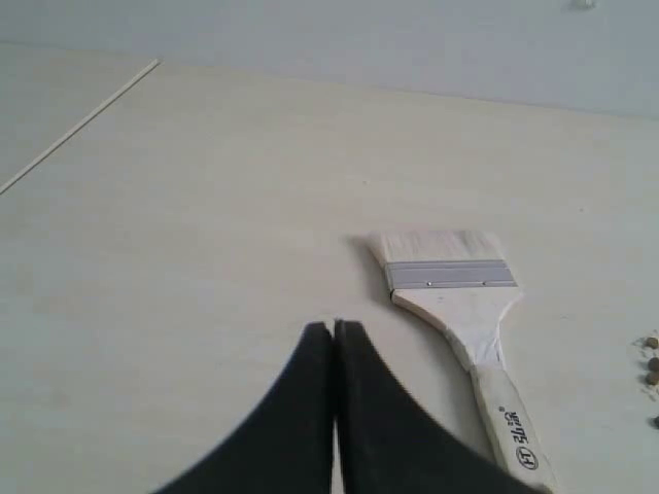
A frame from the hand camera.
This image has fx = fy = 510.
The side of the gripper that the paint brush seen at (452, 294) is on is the right.
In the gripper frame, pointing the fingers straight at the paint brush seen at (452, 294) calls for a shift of 90 mm right and 108 mm down.
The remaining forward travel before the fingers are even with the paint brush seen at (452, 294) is 232 mm.
